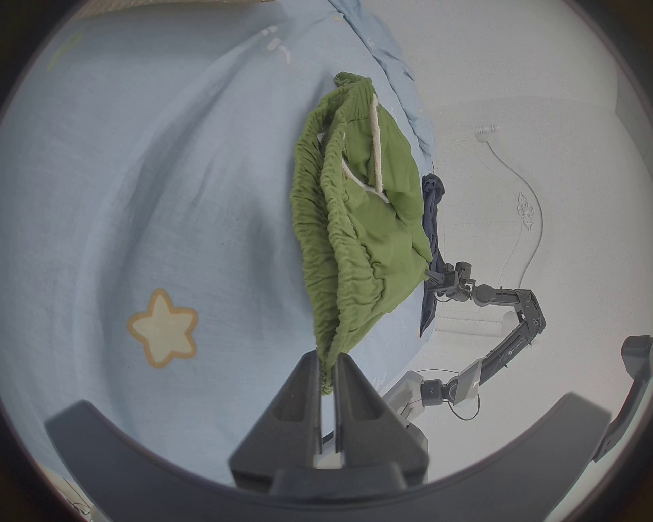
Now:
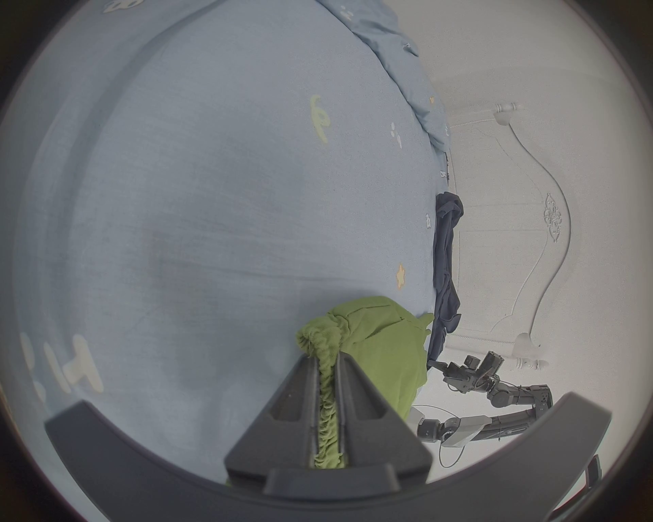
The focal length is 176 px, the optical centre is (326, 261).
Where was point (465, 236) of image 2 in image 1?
[448, 229]
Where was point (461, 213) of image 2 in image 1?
[443, 192]
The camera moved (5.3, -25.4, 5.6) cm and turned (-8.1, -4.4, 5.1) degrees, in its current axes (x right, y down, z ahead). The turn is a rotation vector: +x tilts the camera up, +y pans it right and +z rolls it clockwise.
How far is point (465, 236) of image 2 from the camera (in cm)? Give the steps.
In image 1: (448, 229)
Lens distortion: too large to triangulate
Estimated depth ≈ 75.4 cm
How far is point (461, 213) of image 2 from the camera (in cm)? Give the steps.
In image 1: (443, 192)
Lens distortion: too large to triangulate
Estimated depth ≈ 47.2 cm
